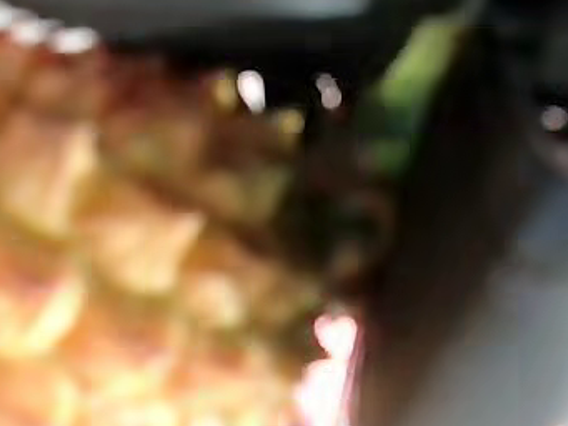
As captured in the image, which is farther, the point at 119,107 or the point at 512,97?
the point at 119,107

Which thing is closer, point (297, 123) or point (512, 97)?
point (512, 97)

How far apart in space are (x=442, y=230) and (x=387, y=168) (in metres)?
0.02

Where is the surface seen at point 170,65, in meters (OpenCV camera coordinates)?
(-0.017, -0.022, 0.079)

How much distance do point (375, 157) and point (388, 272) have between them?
0.75 inches

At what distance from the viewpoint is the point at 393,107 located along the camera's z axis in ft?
0.25

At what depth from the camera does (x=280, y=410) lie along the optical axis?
0.08 m

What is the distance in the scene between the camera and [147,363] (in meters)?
0.08

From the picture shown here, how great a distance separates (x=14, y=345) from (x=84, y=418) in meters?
0.02

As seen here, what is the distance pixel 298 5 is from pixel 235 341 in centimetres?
5.1

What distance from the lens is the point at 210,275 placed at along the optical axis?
78 mm

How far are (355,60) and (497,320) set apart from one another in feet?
0.13

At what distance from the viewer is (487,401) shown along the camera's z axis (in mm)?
67

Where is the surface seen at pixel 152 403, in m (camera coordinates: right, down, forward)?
(-0.021, 0.030, 0.081)

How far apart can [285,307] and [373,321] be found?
0.048 feet

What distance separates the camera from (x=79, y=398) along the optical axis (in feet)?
0.26

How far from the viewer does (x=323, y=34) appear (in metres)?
0.07

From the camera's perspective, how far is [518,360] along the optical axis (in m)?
0.06

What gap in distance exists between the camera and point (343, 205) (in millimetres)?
81

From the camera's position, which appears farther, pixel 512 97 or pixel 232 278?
pixel 232 278

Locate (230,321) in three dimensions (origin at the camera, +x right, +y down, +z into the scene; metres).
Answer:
(-0.008, 0.017, 0.080)
